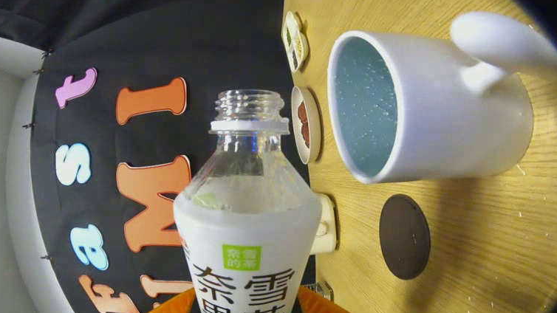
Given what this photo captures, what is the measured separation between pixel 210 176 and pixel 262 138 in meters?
0.025

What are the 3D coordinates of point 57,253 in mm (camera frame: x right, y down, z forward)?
(-1075, 515, 719)

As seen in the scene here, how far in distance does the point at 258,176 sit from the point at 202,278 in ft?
0.169

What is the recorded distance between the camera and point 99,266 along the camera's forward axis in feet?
2.294

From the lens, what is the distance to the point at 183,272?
0.697 meters

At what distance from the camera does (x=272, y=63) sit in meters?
0.800

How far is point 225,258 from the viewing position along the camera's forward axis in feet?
0.240

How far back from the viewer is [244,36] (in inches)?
32.02

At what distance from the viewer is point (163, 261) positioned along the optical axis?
700 millimetres

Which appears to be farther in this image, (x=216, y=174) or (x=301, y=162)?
(x=301, y=162)

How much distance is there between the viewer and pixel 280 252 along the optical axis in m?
0.077

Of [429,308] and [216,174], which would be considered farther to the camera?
[429,308]

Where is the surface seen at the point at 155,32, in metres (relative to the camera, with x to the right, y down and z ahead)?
(-0.494, -0.642, 0.817)

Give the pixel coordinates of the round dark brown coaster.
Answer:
(404, 236)

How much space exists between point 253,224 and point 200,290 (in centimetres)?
4.9

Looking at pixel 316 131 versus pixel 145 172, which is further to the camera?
pixel 145 172

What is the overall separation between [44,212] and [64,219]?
20.3cm

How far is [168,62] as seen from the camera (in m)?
0.797
